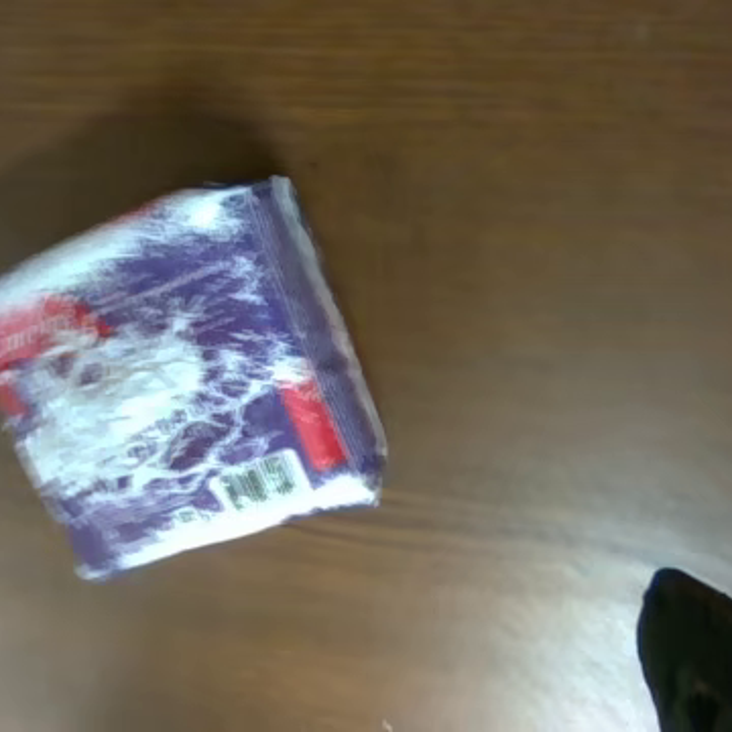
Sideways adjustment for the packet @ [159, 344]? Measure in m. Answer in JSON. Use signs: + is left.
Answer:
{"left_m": 0.05}
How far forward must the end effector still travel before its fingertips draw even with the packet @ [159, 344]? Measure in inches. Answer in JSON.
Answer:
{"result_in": 5}
